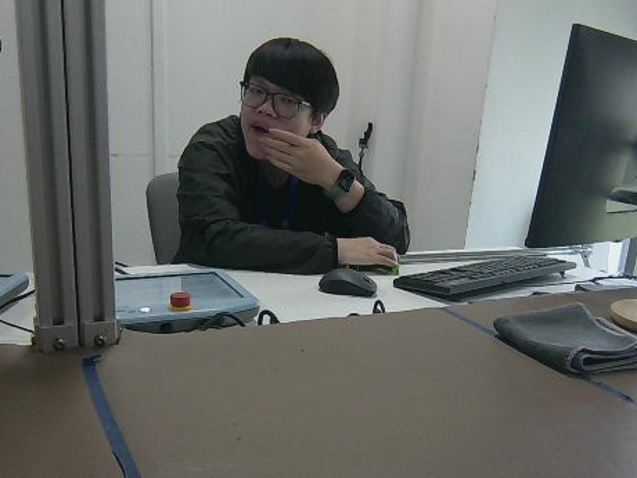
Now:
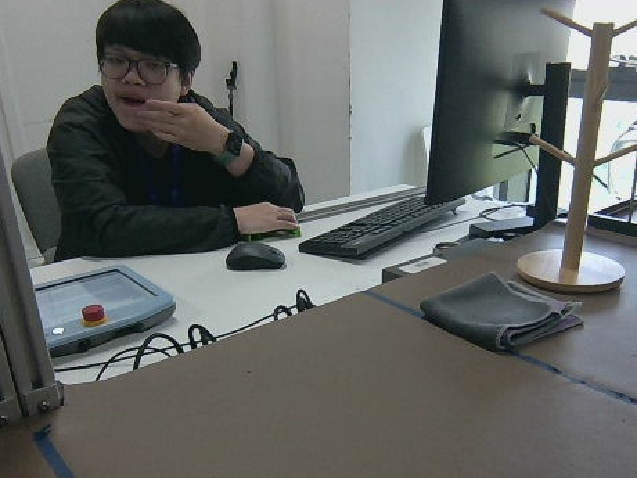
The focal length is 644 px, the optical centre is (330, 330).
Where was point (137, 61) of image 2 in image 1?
[274, 94]
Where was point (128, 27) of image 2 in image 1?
[273, 62]
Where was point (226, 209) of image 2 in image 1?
[329, 237]
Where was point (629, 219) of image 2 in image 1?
out of view
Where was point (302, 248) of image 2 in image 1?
[396, 283]
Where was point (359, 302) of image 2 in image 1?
[432, 315]
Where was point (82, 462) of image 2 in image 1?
[117, 388]
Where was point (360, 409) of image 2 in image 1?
[402, 395]
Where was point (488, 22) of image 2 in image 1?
[614, 72]
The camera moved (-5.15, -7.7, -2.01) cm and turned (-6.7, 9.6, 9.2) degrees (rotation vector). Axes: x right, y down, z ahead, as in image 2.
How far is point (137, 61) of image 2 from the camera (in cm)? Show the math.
Match in image 1: (274, 94)
Lens distortion: small
Corrected for the turn = (274, 94) rotated by (6.7, -9.6, -9.2) degrees = (110, 17)
Shift in y = 17 - 61 = -44 px
Pixels from centre = 17 - 330 = -313 px
Depth = (focal length * move down - pixels from centre * move ahead) / shift = (644 * (-7.7) - (-313) * (-2.01)) / (-44) = (-4958.8 - 629.13) / (-44) = -5587.93 / (-44) = 127.0 cm
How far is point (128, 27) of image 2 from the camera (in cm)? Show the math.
Match in image 1: (273, 62)
Lens distortion: small
Corrected for the turn = (273, 62) rotated by (6.7, -9.6, -9.2) degrees = (102, -20)
Shift in y = -20 - 27 = -47 px
Pixels from centre = -20 - 330 = -350 px
Depth = (focal length * move down - pixels from centre * move ahead) / shift = (644 * (-7.7) - (-350) * (-2.01)) / (-47) = (-4958.8 - 703.5) / (-47) = -5662.3 / (-47) = 120.5 cm
